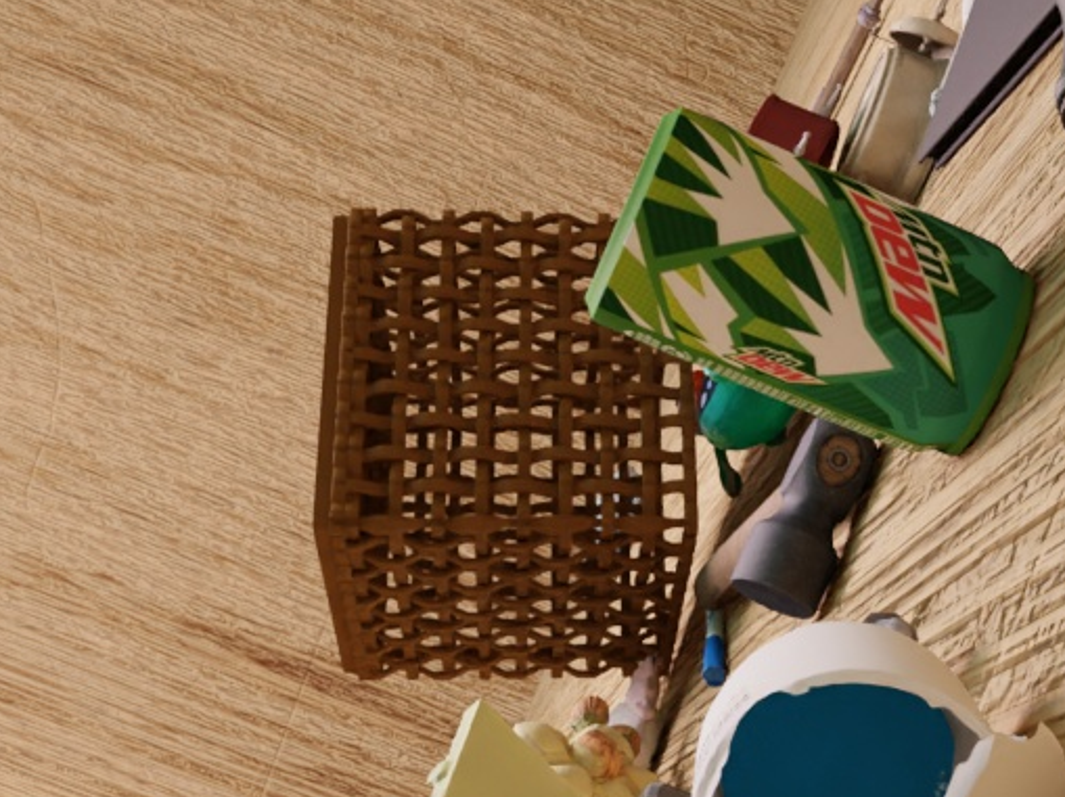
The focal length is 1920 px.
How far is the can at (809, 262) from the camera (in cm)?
68.8
